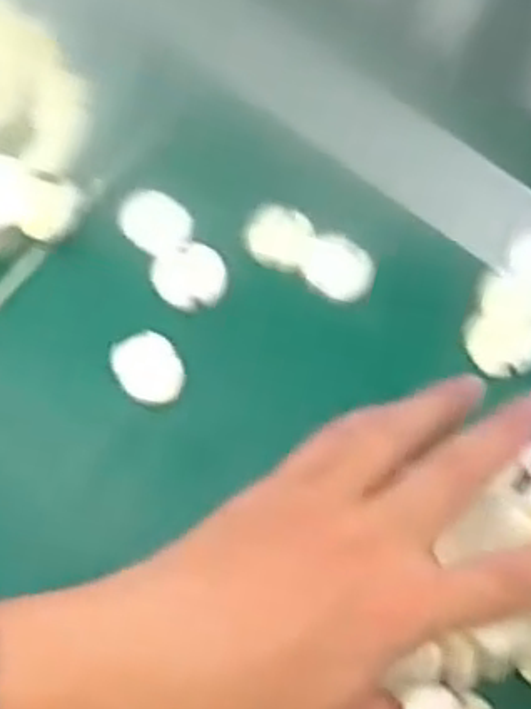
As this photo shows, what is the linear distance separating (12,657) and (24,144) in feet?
0.768

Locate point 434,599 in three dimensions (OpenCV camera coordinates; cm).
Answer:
(5.1, 7.3, 30.7)

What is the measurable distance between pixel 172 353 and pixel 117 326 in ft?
0.081

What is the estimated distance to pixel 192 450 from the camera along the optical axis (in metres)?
0.418

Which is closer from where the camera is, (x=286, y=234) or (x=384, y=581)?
(x=384, y=581)

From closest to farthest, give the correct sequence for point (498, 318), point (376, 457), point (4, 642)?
1. point (4, 642)
2. point (376, 457)
3. point (498, 318)

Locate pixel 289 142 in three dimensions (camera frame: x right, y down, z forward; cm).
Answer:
(1.0, -8.9, 44.4)

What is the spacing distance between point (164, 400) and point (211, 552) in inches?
4.53

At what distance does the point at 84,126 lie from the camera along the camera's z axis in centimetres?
44.6

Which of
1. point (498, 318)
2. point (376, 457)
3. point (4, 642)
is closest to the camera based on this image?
point (4, 642)

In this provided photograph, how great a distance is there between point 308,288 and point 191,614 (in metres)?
0.171

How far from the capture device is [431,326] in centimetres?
42.1

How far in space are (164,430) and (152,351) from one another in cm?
3.2

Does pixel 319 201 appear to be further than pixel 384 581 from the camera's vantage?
Yes

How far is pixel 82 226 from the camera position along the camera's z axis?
0.432m

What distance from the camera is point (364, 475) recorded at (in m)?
0.326

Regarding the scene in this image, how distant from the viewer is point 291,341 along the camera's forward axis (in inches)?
16.75

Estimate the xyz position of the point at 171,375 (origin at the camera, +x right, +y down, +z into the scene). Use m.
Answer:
(-0.038, 0.009, 0.417)

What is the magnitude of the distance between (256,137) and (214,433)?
0.418 feet

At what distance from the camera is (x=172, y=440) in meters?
0.418

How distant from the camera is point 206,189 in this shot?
43.8cm

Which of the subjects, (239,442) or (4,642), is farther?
(239,442)

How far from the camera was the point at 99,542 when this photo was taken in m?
0.412
